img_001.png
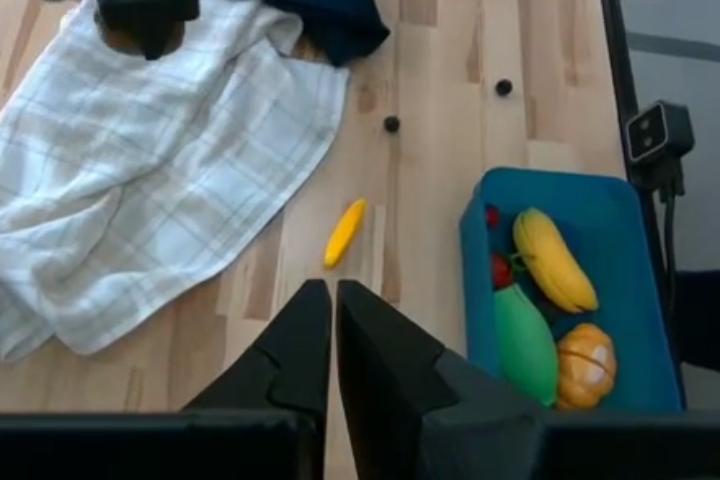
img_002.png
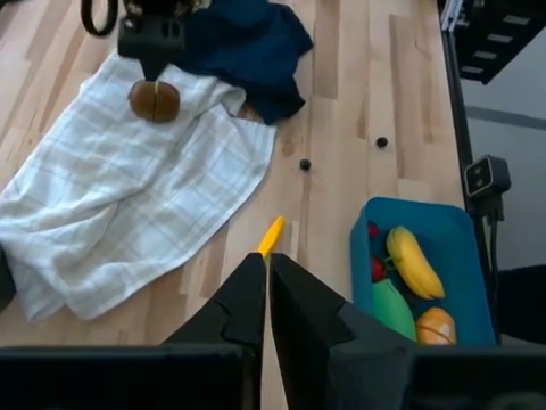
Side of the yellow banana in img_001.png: right.
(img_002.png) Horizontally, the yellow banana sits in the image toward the right.
